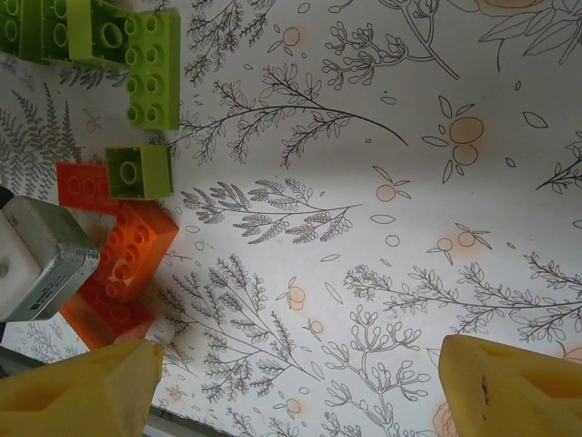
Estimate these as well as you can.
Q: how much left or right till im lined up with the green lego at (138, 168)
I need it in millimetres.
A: left 90 millimetres
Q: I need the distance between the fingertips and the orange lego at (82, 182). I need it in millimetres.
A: about 218 millimetres
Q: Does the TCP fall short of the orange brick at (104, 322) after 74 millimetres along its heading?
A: yes
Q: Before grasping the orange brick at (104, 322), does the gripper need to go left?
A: yes
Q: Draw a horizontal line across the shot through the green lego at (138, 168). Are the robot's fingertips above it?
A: no
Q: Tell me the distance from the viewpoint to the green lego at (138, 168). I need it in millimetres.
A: about 205 millimetres
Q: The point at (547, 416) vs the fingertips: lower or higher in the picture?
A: lower
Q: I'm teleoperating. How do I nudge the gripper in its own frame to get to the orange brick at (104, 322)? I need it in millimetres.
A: left 119 millimetres; down 80 millimetres; forward 103 millimetres
